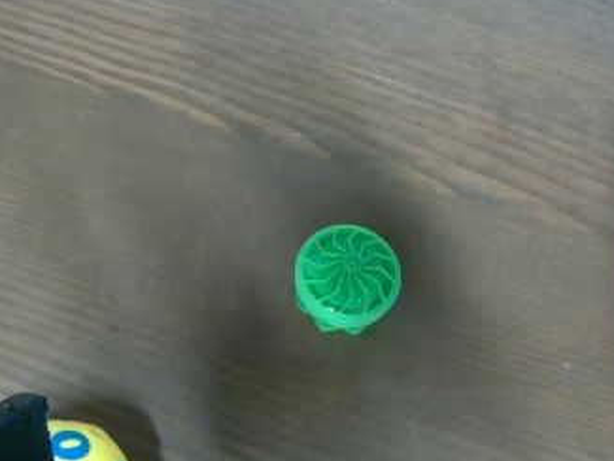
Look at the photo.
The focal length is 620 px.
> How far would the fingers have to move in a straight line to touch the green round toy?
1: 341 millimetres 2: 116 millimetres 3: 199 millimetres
3
